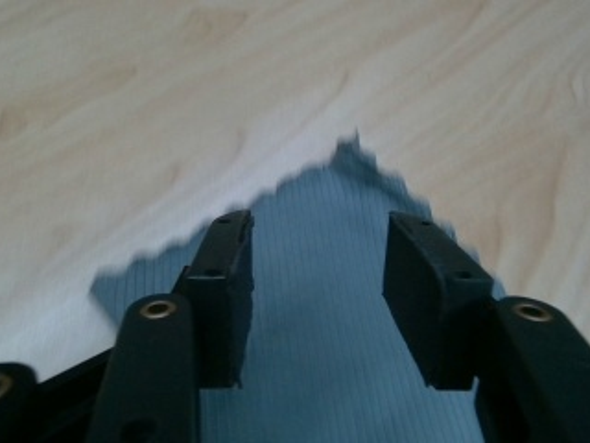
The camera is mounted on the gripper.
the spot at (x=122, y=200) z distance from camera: 158 millimeters.
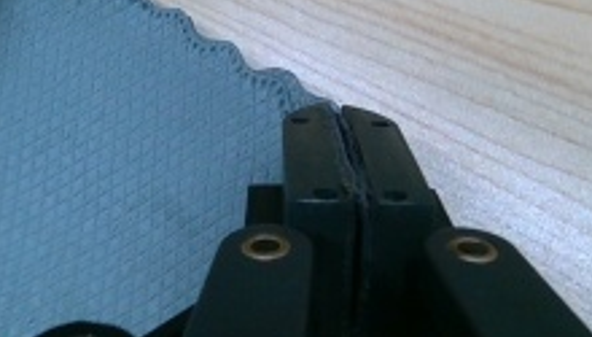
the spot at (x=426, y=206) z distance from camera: 77 millimeters.
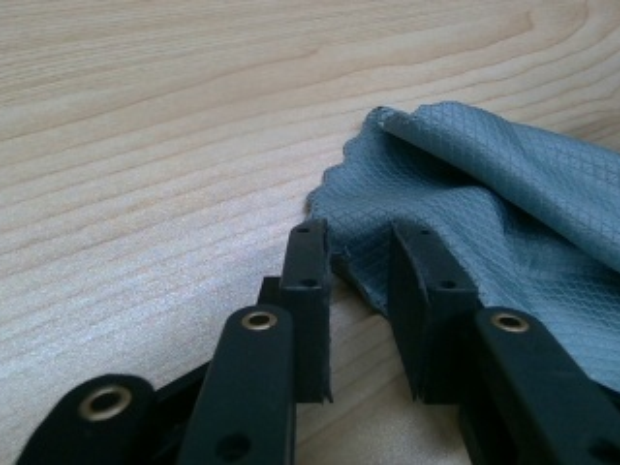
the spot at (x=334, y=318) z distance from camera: 109 millimeters.
